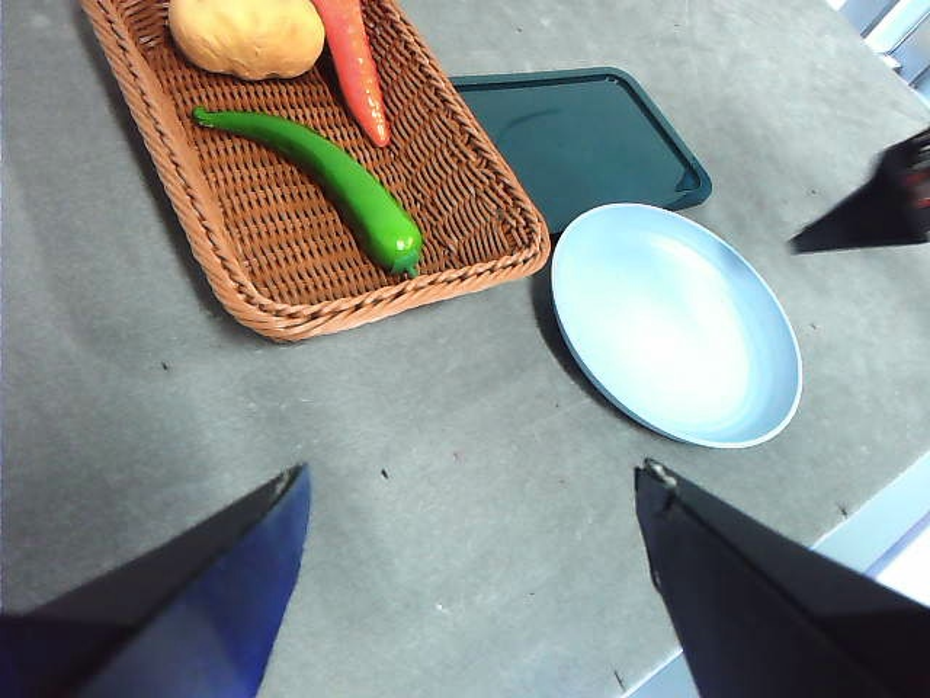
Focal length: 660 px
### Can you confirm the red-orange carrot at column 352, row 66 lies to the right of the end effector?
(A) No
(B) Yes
(A)

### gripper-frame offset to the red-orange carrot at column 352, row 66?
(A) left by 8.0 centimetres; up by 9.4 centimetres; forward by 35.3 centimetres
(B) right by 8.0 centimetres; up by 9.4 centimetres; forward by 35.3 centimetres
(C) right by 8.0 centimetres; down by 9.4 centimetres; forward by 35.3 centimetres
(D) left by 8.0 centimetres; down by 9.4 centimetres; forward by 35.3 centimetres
(A)

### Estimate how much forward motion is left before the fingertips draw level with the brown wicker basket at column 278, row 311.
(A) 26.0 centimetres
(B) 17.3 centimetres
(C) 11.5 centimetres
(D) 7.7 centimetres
(B)

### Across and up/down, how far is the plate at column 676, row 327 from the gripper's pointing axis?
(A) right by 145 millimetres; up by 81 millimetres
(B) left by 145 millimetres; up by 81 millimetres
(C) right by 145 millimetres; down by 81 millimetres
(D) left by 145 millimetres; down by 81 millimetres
(C)

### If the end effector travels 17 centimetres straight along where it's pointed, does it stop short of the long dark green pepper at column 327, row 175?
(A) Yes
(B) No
(A)

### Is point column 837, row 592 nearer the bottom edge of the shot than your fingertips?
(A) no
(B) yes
(B)

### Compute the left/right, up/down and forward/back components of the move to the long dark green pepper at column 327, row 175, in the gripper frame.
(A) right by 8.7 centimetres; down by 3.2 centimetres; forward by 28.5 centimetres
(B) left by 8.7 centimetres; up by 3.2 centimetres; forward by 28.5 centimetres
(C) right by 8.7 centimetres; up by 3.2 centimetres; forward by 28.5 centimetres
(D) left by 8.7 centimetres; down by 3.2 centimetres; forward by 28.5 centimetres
(B)

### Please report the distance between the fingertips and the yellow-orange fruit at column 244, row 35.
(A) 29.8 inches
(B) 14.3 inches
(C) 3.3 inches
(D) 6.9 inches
(B)

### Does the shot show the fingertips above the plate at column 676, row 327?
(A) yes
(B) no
(B)

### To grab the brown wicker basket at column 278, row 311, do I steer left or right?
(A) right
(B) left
(B)

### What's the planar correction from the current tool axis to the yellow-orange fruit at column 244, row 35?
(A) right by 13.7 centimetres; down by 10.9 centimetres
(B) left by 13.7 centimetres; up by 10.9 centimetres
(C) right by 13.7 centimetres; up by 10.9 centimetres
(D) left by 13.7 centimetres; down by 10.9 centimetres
(B)

